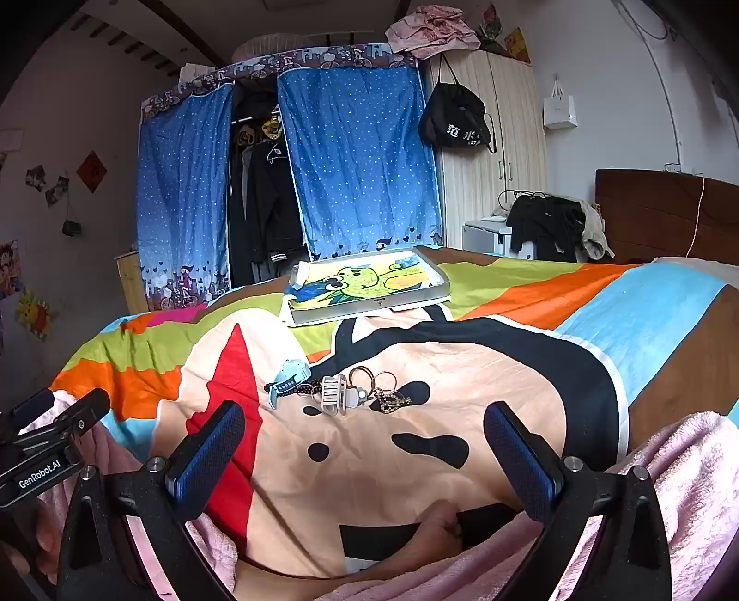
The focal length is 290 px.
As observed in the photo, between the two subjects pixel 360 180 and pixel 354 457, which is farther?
pixel 360 180

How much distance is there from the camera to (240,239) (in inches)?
49.17

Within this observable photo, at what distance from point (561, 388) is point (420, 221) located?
109.9 cm

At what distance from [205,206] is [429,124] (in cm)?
113.1

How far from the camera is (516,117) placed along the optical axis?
108.5 cm

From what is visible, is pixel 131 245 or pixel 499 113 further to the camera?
pixel 131 245

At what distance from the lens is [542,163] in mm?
1204

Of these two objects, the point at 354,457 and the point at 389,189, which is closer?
the point at 354,457

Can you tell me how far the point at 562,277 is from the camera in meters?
0.527

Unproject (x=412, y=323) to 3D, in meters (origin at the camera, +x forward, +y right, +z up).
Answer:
(0.573, 0.096, -0.003)

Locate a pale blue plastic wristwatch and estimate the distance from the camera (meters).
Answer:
(289, 375), 0.479 meters

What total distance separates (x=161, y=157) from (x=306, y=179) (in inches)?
33.54

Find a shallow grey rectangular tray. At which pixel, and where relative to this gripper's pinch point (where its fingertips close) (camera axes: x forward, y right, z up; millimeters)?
(369, 303), offset (443, 8, 73)

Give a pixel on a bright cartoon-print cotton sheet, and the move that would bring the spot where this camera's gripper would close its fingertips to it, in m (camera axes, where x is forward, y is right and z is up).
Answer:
(462, 370), offset (0.308, 0.156, -0.041)

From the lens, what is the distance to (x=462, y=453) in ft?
0.963

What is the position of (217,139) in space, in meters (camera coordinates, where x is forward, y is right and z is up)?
(1.026, -0.711, 0.881)

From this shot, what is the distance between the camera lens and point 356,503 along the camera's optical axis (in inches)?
9.83

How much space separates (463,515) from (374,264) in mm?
653

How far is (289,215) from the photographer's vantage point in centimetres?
128.7

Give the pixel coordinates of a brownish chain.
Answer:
(393,400)

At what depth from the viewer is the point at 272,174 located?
47.04 inches
